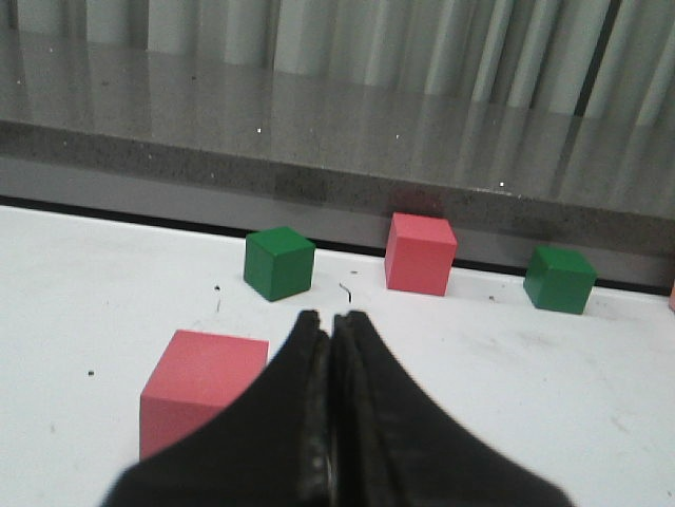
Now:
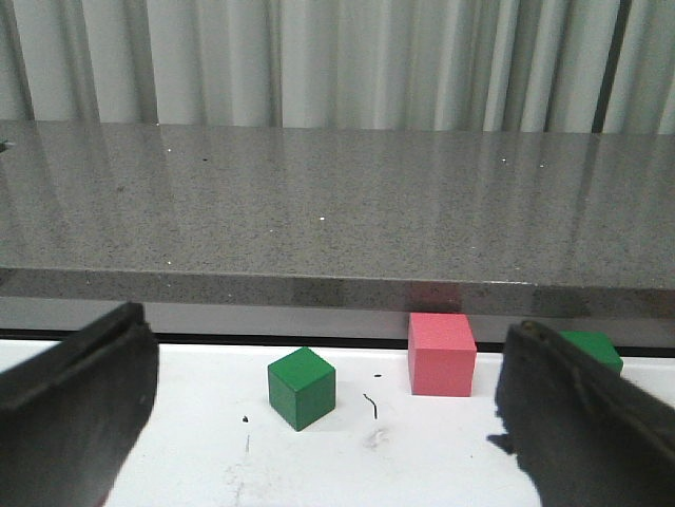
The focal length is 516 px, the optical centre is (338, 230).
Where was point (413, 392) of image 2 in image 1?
[389, 287]
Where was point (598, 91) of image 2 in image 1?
[585, 74]
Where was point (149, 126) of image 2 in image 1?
[137, 50]
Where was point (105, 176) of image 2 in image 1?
[89, 74]
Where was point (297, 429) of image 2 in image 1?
[270, 300]
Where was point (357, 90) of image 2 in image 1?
[352, 43]
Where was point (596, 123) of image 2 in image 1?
[578, 109]
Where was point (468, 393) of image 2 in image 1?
[442, 293]
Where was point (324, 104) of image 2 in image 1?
[318, 52]
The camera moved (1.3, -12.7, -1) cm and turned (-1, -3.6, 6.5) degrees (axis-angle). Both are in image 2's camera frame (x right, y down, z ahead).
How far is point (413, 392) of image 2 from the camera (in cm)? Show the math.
In image 1: (389, 287)
Lens distortion: small
With the camera's turn undone = (389, 287) rotated by (1, 3.6, -6.5) degrees = (427, 270)
Disparity in y = 270 − 392 = -122 px
Pixels from centre = 270 − 230 = 40 px
Depth = (focal length × move down − pixels from centre × move ahead) ÷ disparity = (516 × (-12.7) − 40 × (-1)) ÷ (-122) = (-6553.2 − (-40)) ÷ (-122) = -6513.2 ÷ (-122) = 53.4 cm
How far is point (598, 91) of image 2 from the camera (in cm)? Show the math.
In image 1: (585, 74)
Lens distortion: small
With the camera's turn undone = (585, 74) rotated by (1, 3.6, -6.5) degrees = (607, 29)
Disparity in y = 29 − 91 = -62 px
Pixels from centre = 29 − 230 = -201 px
Depth = (focal length × move down − pixels from centre × move ahead) ÷ disparity = (516 × (-12.7) − (-201) × (-1)) ÷ (-62) = (-6553.2 − 201) ÷ (-62) = -6754.2 ÷ (-62) = 108.9 cm
